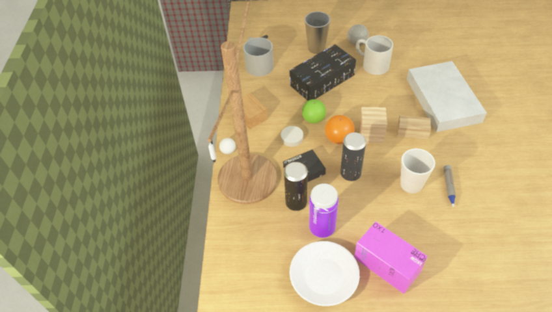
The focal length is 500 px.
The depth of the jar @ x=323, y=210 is 1.07 m.
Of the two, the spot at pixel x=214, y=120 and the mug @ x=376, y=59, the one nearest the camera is the mug @ x=376, y=59.
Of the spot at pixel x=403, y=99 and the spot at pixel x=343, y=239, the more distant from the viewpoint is the spot at pixel x=403, y=99.
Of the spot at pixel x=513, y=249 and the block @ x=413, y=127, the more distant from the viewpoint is the block @ x=413, y=127.
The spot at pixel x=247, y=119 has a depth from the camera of 1.37 m.
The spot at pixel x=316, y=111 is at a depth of 1.34 m.
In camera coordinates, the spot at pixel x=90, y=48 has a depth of 1.18 m.
